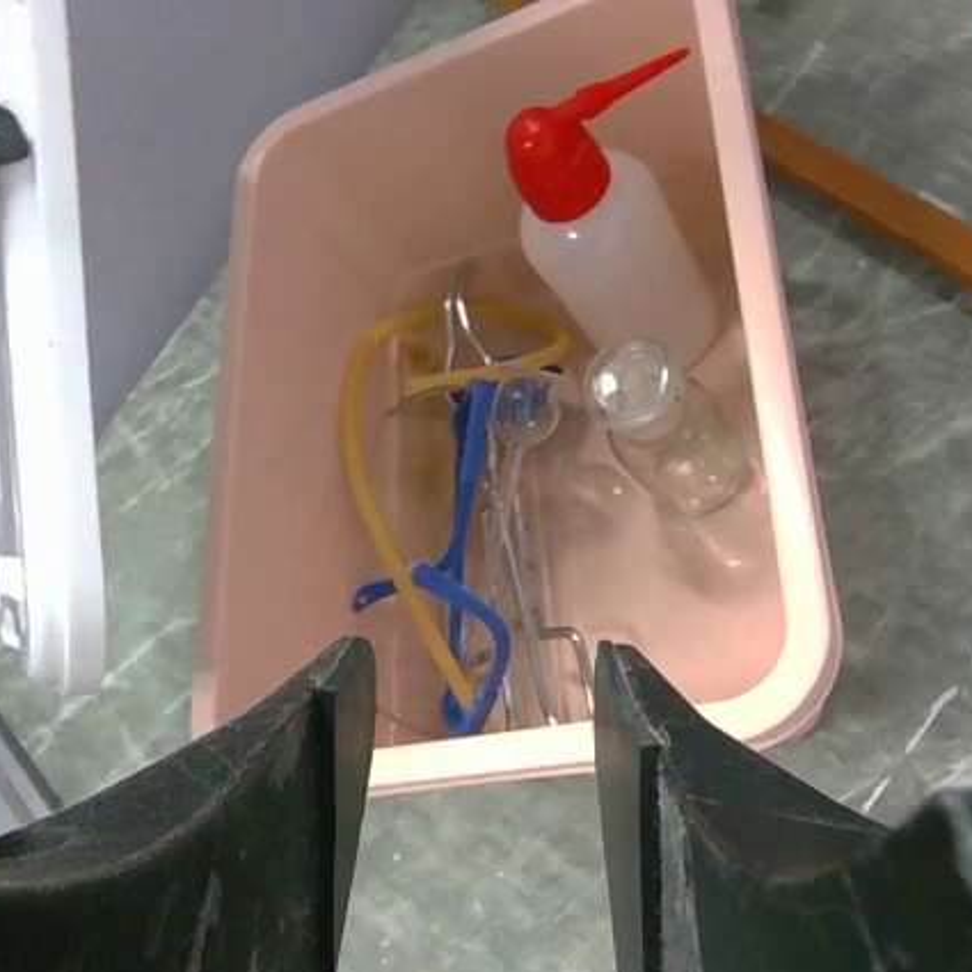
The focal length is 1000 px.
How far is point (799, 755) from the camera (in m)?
0.390
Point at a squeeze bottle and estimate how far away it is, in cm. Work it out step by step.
Location: (607, 250)
Opposite edges: (519, 228), (669, 211)
Size in the image = √((669 - 519)² + (228 - 211)²) = 151 px
Actual size ≈ 5.9 cm
Depth = focal length · actual size / size in the image = 1000 · 5.9 / 151 = 39.1 cm
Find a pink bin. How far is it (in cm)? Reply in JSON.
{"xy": [371, 200], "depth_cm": 45.6}
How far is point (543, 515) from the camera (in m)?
0.469
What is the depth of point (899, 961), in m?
0.039
